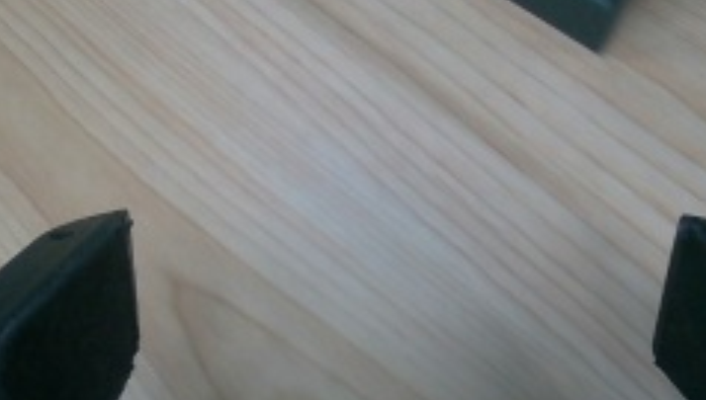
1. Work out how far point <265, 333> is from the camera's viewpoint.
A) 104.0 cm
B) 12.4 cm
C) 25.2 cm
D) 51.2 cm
B
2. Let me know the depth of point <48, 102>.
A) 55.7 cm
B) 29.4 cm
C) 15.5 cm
C
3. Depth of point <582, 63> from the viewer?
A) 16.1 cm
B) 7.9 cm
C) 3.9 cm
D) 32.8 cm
A
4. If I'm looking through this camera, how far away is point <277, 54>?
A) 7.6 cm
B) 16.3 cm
B
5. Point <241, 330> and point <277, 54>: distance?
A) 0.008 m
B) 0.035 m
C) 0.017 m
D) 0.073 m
D
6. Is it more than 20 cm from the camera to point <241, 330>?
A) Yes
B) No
B
